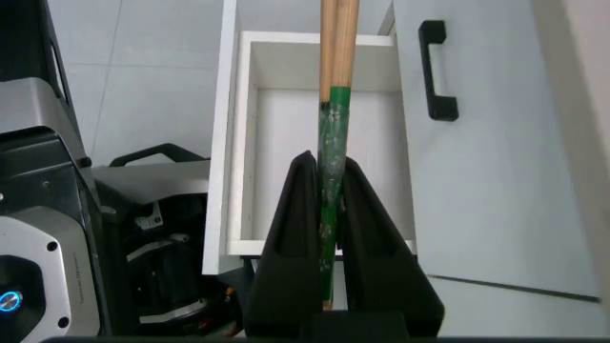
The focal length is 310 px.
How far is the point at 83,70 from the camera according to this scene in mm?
1051

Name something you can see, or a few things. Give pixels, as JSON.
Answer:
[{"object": "chopsticks", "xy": [335, 113]}, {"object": "drawer", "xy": [250, 143]}]

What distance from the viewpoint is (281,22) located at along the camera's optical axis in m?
1.04

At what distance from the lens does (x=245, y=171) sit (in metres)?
0.43

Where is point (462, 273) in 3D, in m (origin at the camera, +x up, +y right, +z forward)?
(-0.086, 0.137, 0.259)

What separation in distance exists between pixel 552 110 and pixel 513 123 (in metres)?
0.03

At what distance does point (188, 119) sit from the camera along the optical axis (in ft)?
3.22

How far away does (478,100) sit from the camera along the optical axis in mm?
242

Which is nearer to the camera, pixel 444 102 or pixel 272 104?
pixel 444 102

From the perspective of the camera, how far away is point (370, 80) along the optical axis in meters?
0.56

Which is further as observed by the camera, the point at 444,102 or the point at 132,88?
the point at 132,88

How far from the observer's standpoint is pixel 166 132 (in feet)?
3.20

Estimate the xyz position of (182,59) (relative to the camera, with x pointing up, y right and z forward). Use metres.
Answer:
(0.387, -0.405, 1.037)

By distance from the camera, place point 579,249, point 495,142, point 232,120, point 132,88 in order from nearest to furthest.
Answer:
point 579,249, point 495,142, point 232,120, point 132,88

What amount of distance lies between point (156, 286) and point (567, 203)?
699mm

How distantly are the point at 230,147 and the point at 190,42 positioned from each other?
829 millimetres

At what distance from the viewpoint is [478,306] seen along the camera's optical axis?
23.3cm

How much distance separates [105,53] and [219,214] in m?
1.03
